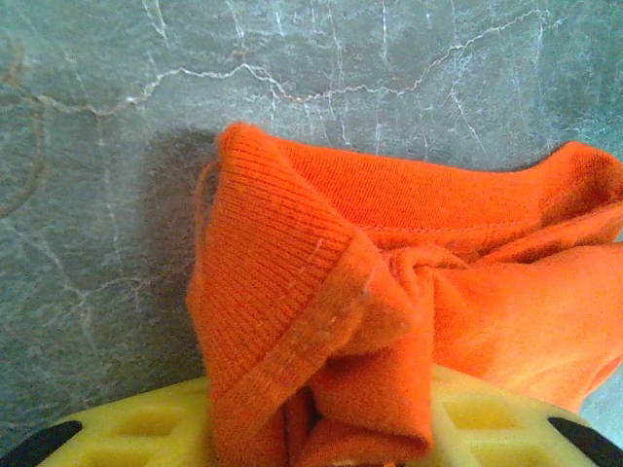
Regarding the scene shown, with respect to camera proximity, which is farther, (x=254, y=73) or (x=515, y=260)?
(x=515, y=260)

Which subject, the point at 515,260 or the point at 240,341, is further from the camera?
the point at 515,260

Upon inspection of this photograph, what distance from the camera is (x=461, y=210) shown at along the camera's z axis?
0.115m

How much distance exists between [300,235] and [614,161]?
0.173 meters

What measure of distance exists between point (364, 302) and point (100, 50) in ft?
0.197

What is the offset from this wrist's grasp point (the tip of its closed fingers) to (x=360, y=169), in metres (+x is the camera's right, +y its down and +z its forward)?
(0.012, -0.051, 0.001)

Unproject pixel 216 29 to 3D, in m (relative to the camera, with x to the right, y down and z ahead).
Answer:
(-0.018, -0.040, 0.074)

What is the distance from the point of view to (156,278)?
0.252 ft

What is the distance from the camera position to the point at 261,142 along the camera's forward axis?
0.066 m

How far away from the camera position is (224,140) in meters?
0.073

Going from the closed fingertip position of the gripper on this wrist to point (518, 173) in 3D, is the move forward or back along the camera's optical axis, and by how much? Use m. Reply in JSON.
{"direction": "forward", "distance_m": 0.045}

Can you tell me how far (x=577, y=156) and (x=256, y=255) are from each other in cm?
16.3

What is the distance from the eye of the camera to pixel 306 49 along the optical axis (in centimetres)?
8.6

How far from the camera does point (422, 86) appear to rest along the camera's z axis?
109 mm

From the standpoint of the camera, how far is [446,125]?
0.387 ft

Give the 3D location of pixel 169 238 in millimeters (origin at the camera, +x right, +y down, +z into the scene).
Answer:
(-28, 1, 77)

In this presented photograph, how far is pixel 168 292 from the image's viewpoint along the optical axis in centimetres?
7.9

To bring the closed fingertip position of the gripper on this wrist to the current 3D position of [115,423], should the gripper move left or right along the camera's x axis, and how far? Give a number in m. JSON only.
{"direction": "left", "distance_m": 0.034}

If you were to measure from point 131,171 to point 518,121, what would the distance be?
0.134 metres

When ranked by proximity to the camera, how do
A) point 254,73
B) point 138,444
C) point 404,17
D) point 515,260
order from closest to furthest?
point 138,444, point 254,73, point 404,17, point 515,260

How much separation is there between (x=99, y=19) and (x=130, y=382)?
0.068 metres

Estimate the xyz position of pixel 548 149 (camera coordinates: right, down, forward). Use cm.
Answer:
(10.1, -3.5, 15.8)

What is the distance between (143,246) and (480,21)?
0.118 m

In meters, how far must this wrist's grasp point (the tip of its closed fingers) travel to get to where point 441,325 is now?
0.034

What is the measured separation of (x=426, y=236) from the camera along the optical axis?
10.7cm

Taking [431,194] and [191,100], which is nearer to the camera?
[191,100]

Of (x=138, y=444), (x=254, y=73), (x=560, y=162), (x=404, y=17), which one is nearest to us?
(x=138, y=444)
